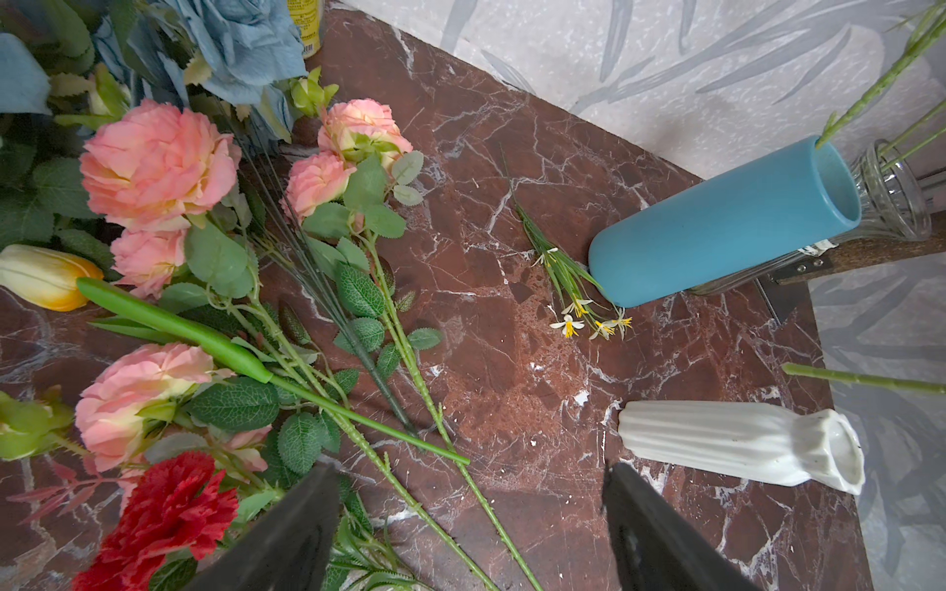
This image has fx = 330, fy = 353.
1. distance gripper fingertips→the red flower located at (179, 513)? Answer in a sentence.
The red flower located at (179, 513) sits 158 millimetres from the gripper's fingertips.
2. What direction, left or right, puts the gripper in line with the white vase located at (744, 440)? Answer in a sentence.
The white vase located at (744, 440) lies to the gripper's right.
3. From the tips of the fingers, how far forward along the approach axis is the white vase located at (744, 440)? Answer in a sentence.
In the gripper's forward direction, the gap from the tips to the white vase located at (744, 440) measures 127 millimetres.
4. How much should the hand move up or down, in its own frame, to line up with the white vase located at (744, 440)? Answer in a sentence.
The gripper's vertical error to the white vase located at (744, 440), expressed in its own frame, is 132 millimetres down.
